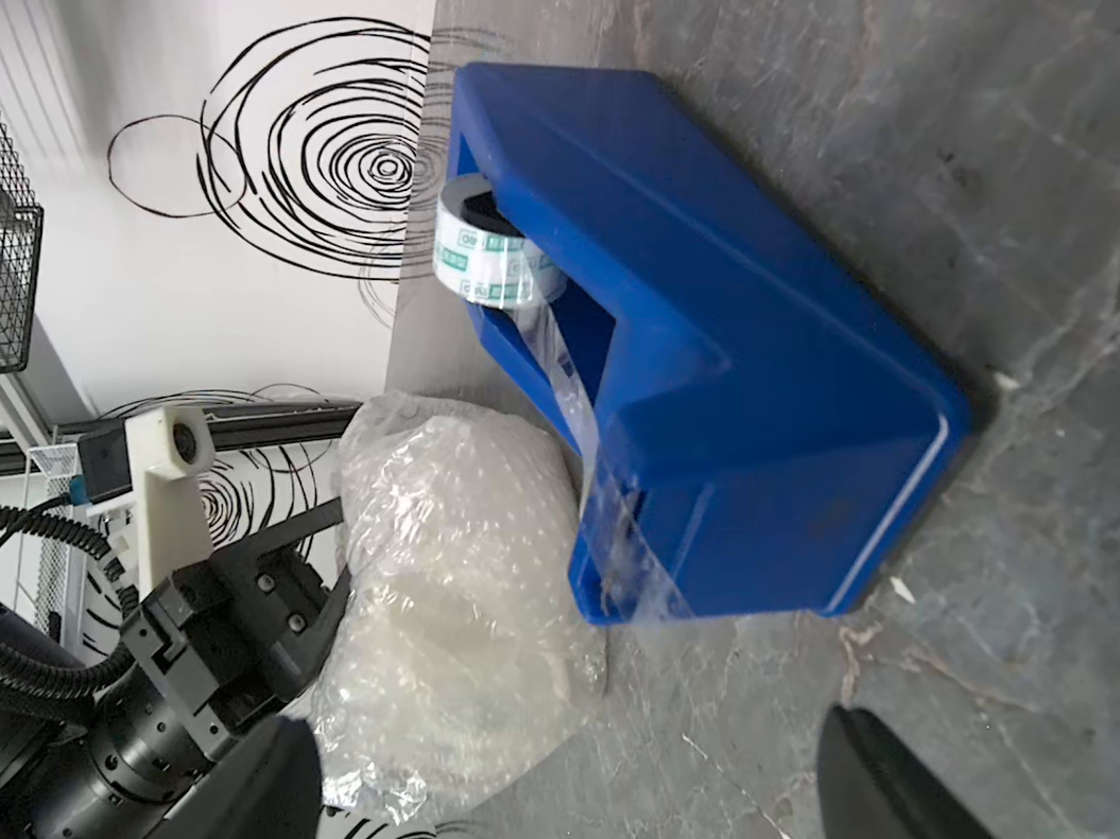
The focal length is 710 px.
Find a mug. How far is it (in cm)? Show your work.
Position in the image: (438, 623)
Endpoints: (350, 601), (591, 626)
Span in the image = √((591 − 350)² + (626 − 601)²) = 242 px
Actual span ≈ 9.3 cm
Distance from the camera = focal length × actual span / span in the image = 710 × 9.3 / 242 = 27.3 cm
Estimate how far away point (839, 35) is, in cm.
15.6
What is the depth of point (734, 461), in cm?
11.5
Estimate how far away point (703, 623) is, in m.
0.224
